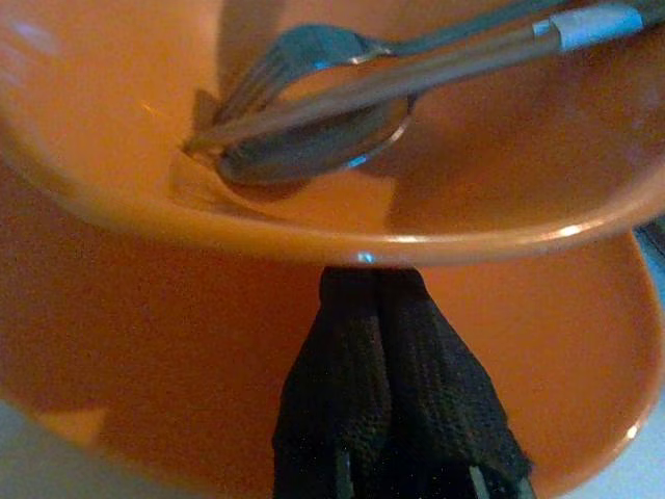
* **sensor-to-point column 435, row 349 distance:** 63 millimeters
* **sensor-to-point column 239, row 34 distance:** 133 millimeters
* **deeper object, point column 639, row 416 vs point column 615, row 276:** Point column 615, row 276
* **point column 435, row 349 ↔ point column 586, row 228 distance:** 30 millimeters
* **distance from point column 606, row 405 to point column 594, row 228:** 74 millimeters
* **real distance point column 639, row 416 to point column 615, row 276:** 53 millimeters
